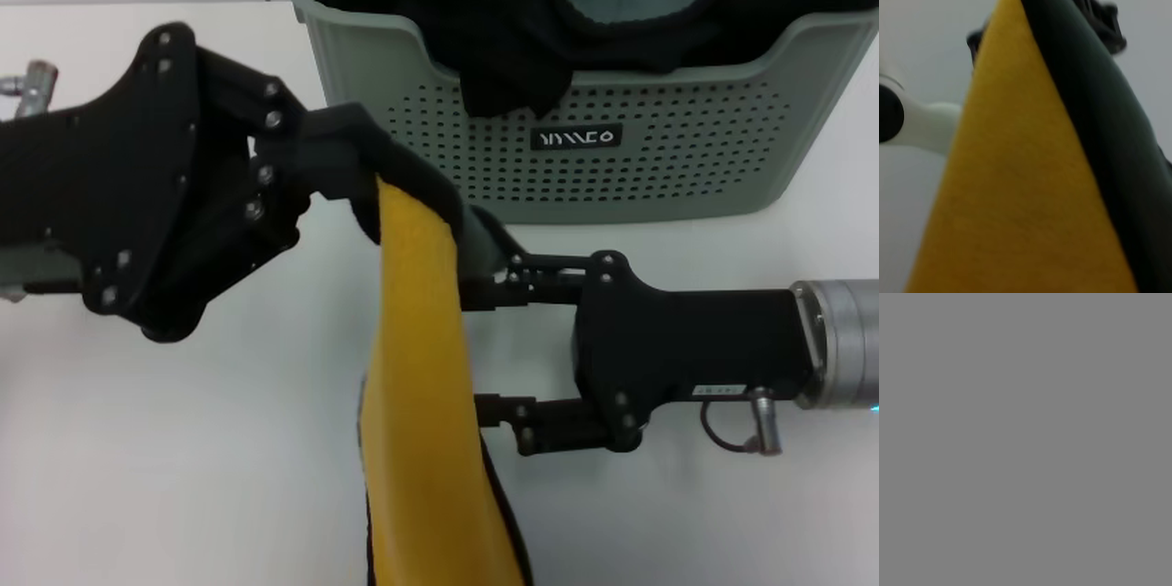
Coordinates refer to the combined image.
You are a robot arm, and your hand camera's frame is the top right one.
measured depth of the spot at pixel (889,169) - 73.7 cm.
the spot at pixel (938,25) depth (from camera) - 71.8 cm.
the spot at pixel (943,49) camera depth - 72.0 cm.
